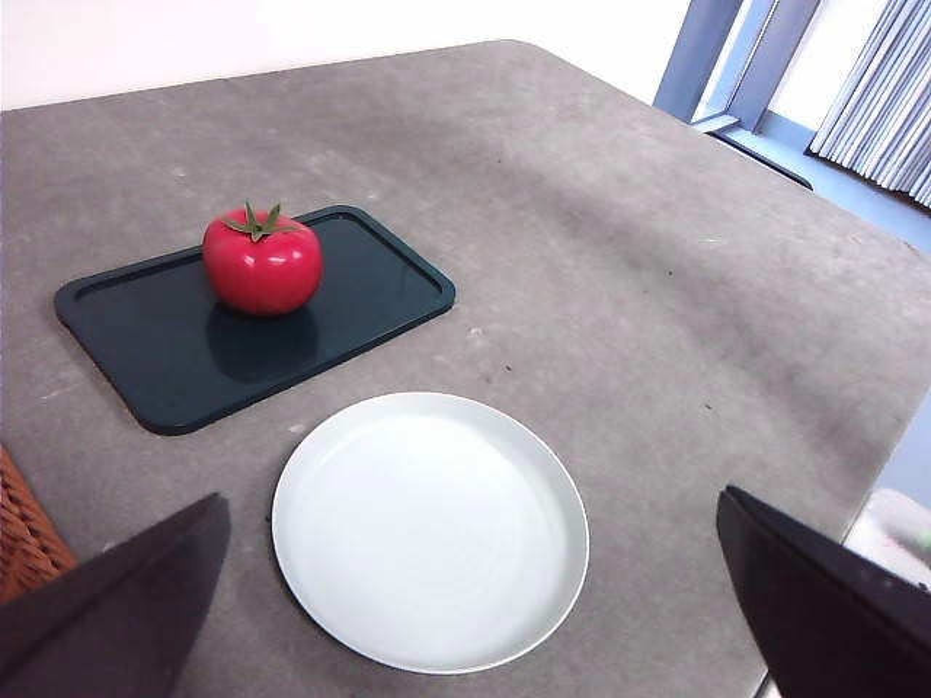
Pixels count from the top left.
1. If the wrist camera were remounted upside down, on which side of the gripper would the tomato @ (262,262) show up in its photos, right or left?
right
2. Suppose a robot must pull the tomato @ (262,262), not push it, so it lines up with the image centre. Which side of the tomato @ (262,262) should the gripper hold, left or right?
right
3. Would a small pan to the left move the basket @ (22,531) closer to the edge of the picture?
no
